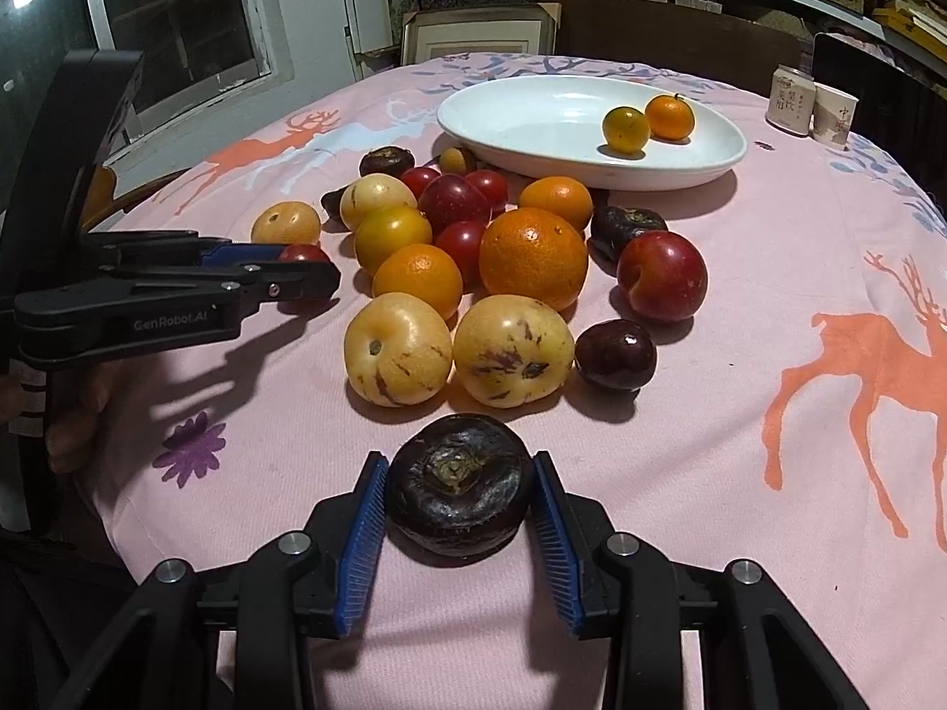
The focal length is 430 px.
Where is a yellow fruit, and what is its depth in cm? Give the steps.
Location: (513, 347)
Opposite edges: (454, 351), (573, 351)
Size in the image = 573 − 454 = 119 px
True size ≈ 4.0 cm
Depth = focal length × true size ÷ size in the image = 430 × 4.0 ÷ 119 = 14.5 cm
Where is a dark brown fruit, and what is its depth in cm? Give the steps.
Location: (459, 485)
Opposite edges: (400, 449), (522, 520)
Size in the image = √((522 − 400)² + (520 − 449)²) = 141 px
True size ≈ 3.9 cm
Depth = focal length × true size ÷ size in the image = 430 × 3.9 ÷ 141 = 11.9 cm
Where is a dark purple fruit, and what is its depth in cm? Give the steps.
Location: (614, 353)
Opposite edges: (612, 391), (618, 319)
Size in the image = √((618 − 612)² + (391 − 319)²) = 72 px
True size ≈ 2.5 cm
Depth = focal length × true size ÷ size in the image = 430 × 2.5 ÷ 72 = 14.9 cm
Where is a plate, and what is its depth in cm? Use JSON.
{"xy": [525, 124], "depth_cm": 34.7}
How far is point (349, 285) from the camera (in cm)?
21.4
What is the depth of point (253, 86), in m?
1.121
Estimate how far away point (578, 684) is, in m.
0.083
